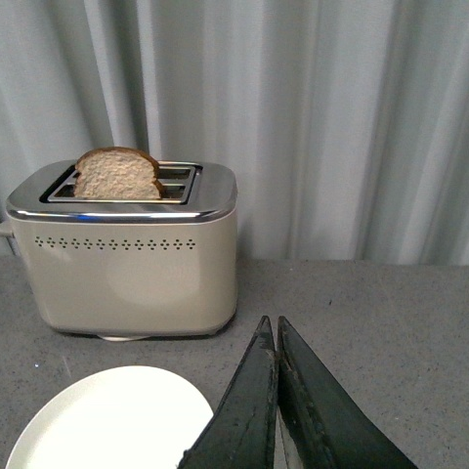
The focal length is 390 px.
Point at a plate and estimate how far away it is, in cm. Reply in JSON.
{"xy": [127, 415], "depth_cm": 39.5}
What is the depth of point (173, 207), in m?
0.398
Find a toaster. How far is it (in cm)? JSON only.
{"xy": [127, 269], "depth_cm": 42.1}
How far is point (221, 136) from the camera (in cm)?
59.8
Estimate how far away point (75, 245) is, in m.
0.404
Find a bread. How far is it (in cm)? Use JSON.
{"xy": [114, 173], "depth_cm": 42.8}
